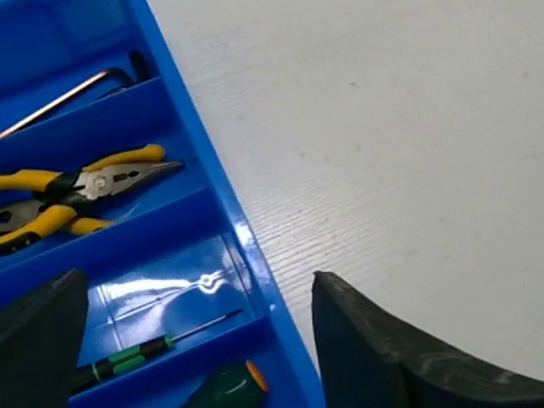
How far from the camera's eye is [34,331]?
10.1cm

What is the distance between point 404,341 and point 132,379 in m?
0.223

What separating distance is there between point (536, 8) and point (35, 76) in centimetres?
39.2

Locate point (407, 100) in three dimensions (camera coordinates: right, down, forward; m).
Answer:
(0.099, -0.077, 0.407)

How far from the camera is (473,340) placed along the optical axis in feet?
1.140

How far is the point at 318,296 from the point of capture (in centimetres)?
13.2

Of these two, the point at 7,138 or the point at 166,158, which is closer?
the point at 7,138

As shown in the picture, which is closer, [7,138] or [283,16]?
[7,138]

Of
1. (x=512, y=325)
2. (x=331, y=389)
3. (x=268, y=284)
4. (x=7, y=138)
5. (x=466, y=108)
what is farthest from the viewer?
(x=466, y=108)

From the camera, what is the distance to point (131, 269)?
34.6 cm

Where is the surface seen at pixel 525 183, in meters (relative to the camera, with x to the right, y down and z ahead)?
(0.176, -0.014, 0.387)

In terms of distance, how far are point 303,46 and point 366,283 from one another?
0.623 ft

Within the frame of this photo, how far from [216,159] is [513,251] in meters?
0.215

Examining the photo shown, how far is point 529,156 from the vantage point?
1.295ft

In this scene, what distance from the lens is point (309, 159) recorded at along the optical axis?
15.21 inches

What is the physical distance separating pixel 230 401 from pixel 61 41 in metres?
0.273

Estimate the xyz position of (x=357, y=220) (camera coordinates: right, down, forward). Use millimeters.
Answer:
(58, 11, 372)

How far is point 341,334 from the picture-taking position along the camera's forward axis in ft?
0.357

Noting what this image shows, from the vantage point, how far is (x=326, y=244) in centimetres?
36.5

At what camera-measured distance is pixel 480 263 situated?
365mm

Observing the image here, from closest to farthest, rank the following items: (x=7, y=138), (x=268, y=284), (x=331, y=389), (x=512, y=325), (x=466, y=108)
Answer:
1. (x=331, y=389)
2. (x=268, y=284)
3. (x=7, y=138)
4. (x=512, y=325)
5. (x=466, y=108)

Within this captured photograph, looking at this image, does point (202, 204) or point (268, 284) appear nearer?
point (268, 284)

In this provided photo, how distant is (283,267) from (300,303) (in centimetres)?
2.7
